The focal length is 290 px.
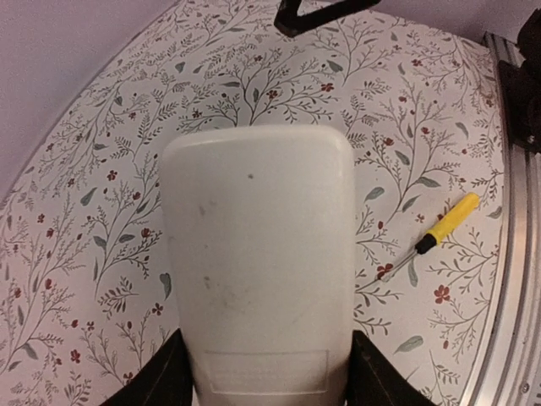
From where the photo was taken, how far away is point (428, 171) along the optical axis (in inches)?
11.47

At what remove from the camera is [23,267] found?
1.001 feet

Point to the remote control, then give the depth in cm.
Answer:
[258,263], 7.1 cm

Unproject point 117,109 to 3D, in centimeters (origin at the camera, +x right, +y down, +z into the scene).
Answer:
(-24.6, -14.6, 41.2)

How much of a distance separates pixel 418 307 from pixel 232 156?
24.6 centimetres

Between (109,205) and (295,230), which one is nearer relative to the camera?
(295,230)

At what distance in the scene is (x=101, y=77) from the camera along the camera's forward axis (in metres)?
0.471

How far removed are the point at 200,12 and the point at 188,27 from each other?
6.7 centimetres

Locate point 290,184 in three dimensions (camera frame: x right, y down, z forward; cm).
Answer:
(0.5, -0.3, 7.0)

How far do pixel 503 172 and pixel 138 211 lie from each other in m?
0.450

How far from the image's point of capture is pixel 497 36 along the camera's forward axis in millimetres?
400

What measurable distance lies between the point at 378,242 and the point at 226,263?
0.228m

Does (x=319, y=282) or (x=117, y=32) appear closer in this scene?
(x=319, y=282)

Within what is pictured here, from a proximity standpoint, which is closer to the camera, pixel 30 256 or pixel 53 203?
pixel 30 256

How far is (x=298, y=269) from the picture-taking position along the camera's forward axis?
70mm

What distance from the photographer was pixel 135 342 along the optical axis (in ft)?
0.818

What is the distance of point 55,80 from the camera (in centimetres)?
42.3

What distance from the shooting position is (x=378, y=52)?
39.2 cm
